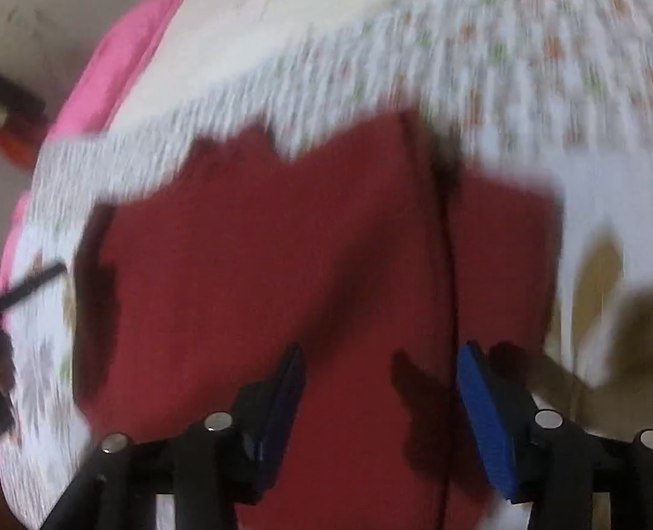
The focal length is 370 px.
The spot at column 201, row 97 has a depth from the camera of 40 centimeters.
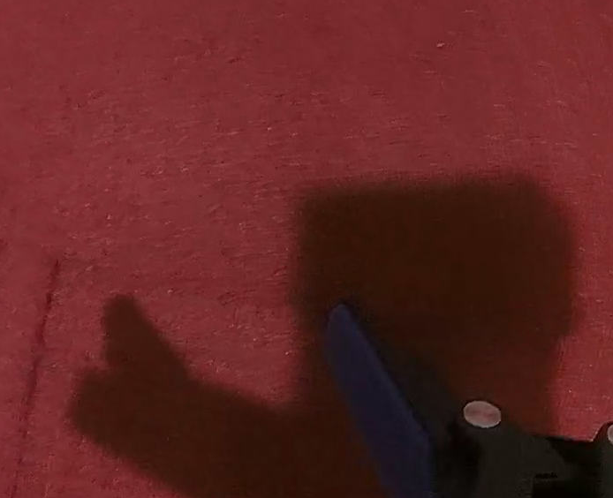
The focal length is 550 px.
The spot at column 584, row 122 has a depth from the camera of 16 centimeters.
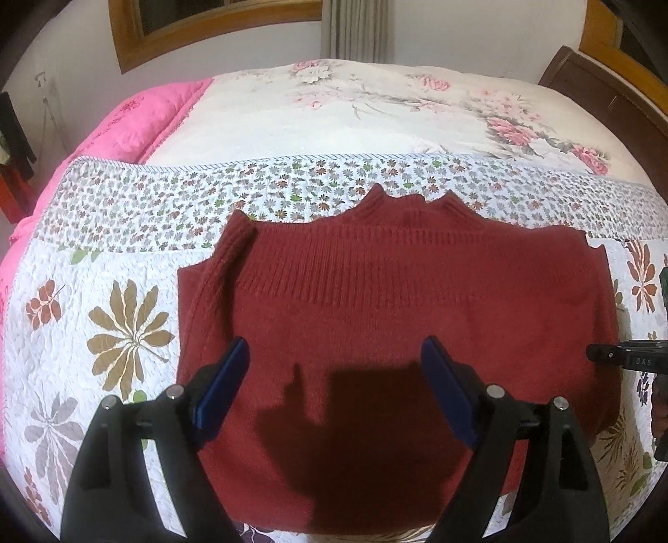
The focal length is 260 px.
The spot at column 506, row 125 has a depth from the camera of 43 centimeters.
